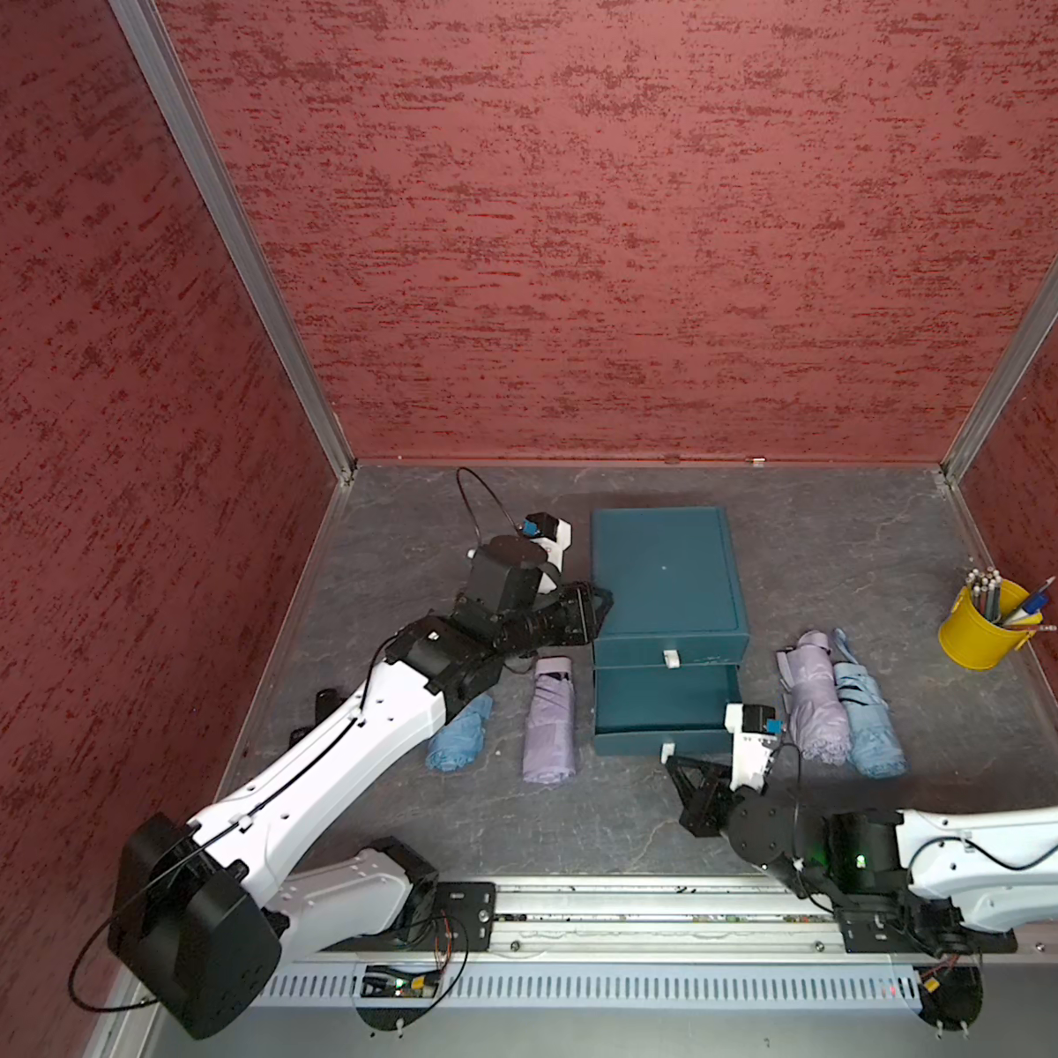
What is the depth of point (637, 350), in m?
1.063
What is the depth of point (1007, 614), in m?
0.933
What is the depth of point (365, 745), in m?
0.477
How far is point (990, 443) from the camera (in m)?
1.172
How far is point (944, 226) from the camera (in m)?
0.913
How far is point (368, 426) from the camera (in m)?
1.202
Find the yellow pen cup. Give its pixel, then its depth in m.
(974, 640), 0.921 m
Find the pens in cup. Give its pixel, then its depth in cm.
(987, 584), 85.5 cm
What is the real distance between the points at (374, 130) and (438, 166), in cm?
8.4
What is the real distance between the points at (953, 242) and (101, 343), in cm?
109.3
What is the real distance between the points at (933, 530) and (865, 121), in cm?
67.3
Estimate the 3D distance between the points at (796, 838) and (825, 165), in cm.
81.2
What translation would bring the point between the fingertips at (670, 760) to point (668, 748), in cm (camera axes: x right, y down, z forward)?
-0.1, -0.9, 1.3
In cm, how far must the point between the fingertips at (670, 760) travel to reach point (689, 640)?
14.3
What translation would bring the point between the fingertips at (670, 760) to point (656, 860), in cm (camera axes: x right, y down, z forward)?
-1.4, 14.1, 4.3
